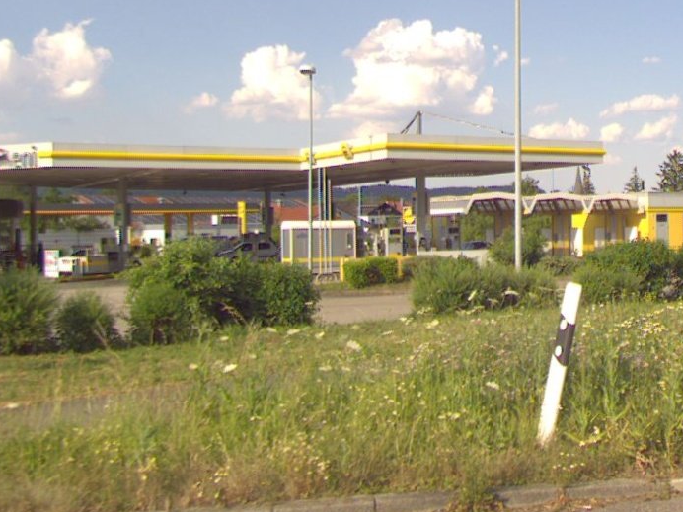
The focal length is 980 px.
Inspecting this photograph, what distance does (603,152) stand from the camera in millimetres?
43763

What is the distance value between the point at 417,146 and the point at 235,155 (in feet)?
33.7

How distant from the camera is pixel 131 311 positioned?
13.5 meters

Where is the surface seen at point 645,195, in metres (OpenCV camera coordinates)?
(21.13, -4.02, 65.92)

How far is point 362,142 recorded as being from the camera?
4133 centimetres

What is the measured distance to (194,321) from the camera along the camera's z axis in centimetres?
1501

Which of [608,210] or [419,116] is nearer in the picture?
[419,116]

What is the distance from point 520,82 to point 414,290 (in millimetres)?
4925

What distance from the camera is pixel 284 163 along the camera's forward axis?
47421 millimetres

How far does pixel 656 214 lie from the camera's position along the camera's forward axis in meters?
65.9

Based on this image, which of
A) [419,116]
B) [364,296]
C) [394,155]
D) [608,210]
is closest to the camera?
[364,296]

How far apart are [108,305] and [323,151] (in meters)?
32.4

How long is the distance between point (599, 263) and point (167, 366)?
11423mm

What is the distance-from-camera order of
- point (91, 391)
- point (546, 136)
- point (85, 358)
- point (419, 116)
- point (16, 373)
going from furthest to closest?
point (419, 116) > point (546, 136) > point (85, 358) > point (16, 373) > point (91, 391)

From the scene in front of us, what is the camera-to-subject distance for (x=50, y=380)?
31.2 feet

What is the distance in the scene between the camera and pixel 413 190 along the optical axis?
46.9 m

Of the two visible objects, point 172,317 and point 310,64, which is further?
point 310,64

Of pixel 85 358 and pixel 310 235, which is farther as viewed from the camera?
pixel 310 235

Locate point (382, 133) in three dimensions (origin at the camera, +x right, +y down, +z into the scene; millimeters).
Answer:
(1723, -4764, 39631)

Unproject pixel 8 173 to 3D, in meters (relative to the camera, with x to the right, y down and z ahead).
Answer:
(-15.80, -3.98, 51.22)

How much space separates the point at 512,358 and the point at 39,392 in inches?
167

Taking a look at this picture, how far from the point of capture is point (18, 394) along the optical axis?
29.1 ft

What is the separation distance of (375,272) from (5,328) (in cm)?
2615
